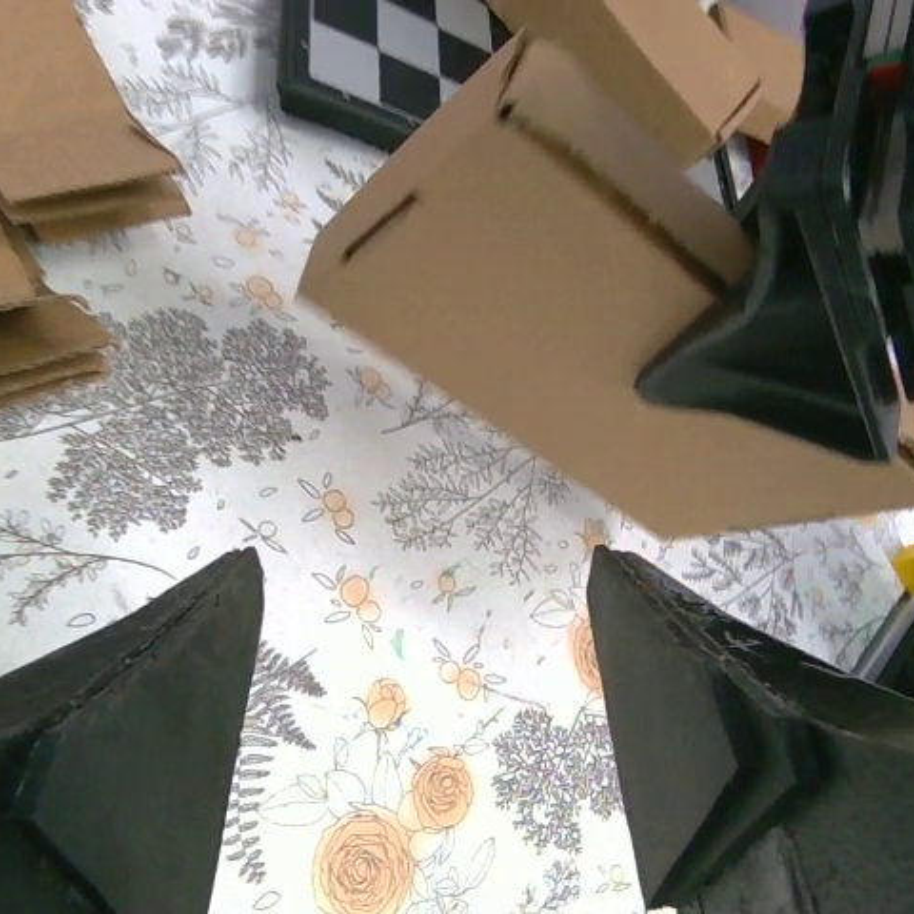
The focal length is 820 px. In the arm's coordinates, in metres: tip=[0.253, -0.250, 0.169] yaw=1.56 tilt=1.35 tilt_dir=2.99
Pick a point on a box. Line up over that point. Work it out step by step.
Box: at (528, 252)
Going straight down, the gripper lands at: (187, 693)
Error right in the picture: about 0.043 m
Error up in the picture: about 0.104 m
Picture right, in the arm's axes = (cos(yaw), sin(yaw)) = (cos(1.56), sin(1.56)) = (0.011, 1.000)
Picture up, in the arm's axes = (-sin(yaw), cos(yaw)) = (-1.000, 0.011)
Move = error right * picture right + error up * picture up = 0.043 * (0.011, 1.000) + 0.104 * (-1.000, 0.011) = (-0.104, 0.044) m
New position = tip + move = (0.253, -0.250) + (-0.104, 0.044) = (0.149, -0.206) m
Length of the move = sqrt((-0.104)^2 + 0.044^2) = 0.113 m
Lined up already (within 0.02 m)? 0.113 >= 0.02, so no
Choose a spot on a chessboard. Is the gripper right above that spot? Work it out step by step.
Chessboard: at (377, 56)
Going straight down, the gripper lands at: (187, 693)
Error right in the picture: about 0.045 m
Error up in the picture: about 0.305 m
Picture right, in the arm's axes = (cos(yaw), sin(yaw)) = (cos(1.56), sin(1.56)) = (0.011, 1.000)
Picture up, in the arm's axes = (-sin(yaw), cos(yaw)) = (-1.000, 0.011)
Move = error right * picture right + error up * picture up = 0.045 * (0.011, 1.000) + 0.305 * (-1.000, 0.011) = (-0.305, 0.048) m
New position = tip + move = (0.253, -0.250) + (-0.305, 0.048) = (-0.052, -0.202) m
Length of the move = sqrt((-0.305)^2 + 0.048^2) = 0.309 m
Lined up (within 0.02 m)? 0.309 >= 0.02, so no
